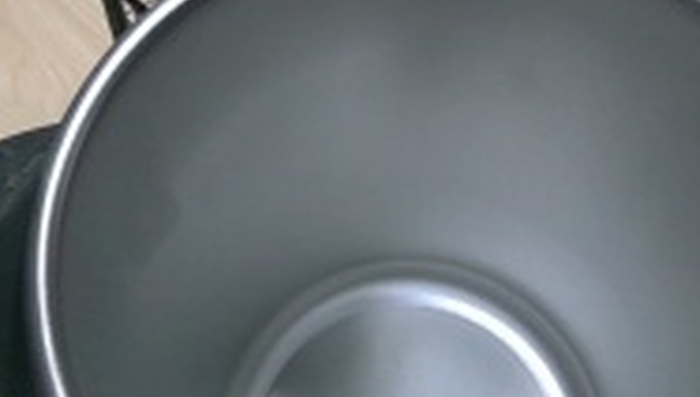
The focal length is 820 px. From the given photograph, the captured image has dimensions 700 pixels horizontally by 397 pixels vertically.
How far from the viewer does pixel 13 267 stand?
71mm

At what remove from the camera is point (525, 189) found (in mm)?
103

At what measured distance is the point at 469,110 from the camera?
100mm

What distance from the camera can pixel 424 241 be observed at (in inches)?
4.40

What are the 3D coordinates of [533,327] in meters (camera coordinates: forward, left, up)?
(0.110, -0.024, -0.017)

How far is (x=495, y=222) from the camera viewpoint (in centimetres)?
10.8

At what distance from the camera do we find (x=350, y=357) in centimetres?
10.9

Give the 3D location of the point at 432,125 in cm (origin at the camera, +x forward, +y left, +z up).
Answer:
(10.1, -1.0, 0.9)

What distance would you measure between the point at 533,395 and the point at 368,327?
0.02 m

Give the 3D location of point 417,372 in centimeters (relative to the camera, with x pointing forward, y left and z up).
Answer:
(10.8, -0.9, -2.2)

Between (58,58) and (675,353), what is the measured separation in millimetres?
393

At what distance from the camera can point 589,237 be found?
0.332 feet

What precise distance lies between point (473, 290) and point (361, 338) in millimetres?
17

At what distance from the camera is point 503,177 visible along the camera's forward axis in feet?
0.34

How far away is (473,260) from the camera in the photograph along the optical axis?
0.367 ft
